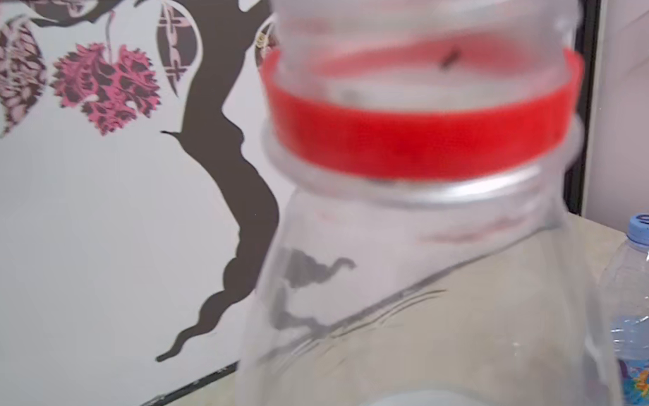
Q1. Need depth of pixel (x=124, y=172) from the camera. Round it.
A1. 53 cm.

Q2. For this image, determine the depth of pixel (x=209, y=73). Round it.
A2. 54 cm.

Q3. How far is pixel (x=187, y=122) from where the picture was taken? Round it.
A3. 54 cm.

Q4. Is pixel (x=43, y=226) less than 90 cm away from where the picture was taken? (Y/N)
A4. Y.

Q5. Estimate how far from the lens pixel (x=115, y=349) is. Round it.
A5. 56 cm.

